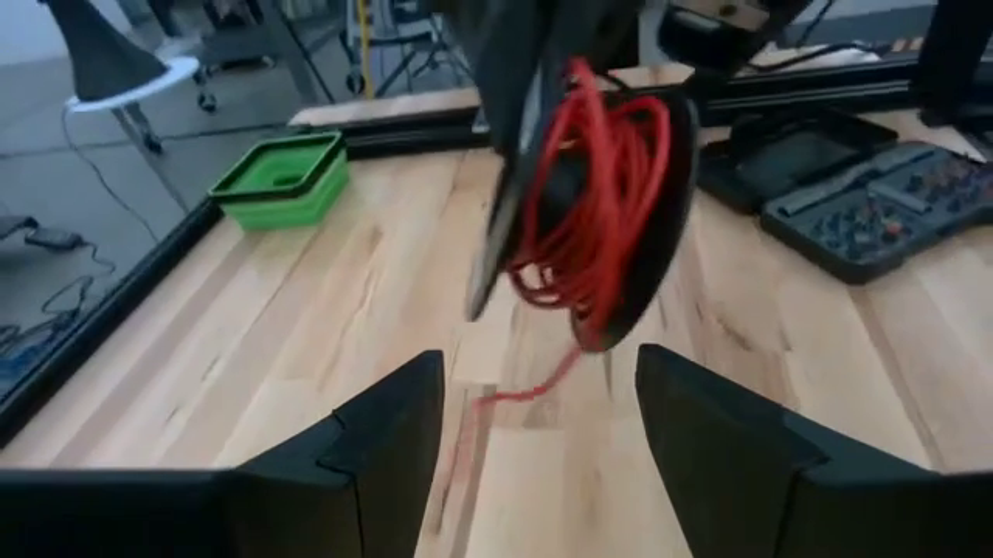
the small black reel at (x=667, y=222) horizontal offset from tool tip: 0.9 in to the right
